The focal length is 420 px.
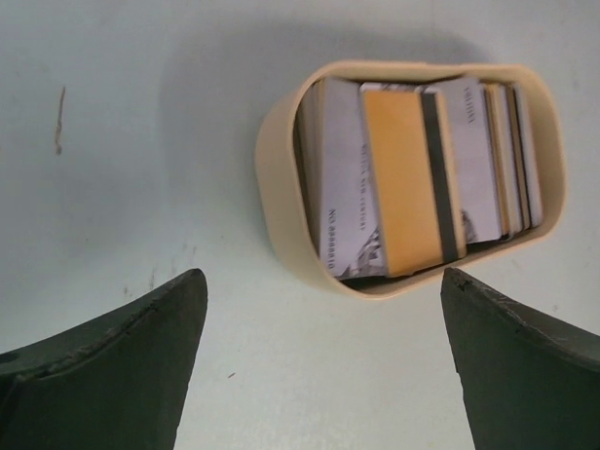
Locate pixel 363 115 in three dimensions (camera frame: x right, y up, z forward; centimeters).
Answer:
(2.9, 4.9, 18.5)

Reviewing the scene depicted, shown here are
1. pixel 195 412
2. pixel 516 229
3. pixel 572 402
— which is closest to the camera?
pixel 572 402

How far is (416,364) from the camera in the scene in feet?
0.787

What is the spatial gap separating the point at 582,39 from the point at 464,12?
0.502ft

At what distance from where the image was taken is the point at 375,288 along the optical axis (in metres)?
0.182

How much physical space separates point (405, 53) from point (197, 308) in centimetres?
19.4

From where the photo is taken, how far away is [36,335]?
15.6cm

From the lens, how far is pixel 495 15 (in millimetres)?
289

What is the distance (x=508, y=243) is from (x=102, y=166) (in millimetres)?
208

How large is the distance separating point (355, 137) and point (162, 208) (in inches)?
3.45

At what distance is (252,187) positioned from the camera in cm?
19.7

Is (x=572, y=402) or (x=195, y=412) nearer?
(x=572, y=402)

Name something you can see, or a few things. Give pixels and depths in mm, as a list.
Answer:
- tray (270,189): 179 mm

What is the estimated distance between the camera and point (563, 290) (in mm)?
315

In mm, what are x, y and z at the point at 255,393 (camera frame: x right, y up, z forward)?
(-20, -78, 193)

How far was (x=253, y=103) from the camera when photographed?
7.84 inches

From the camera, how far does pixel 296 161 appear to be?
179mm

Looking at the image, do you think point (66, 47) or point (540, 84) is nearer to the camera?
point (66, 47)
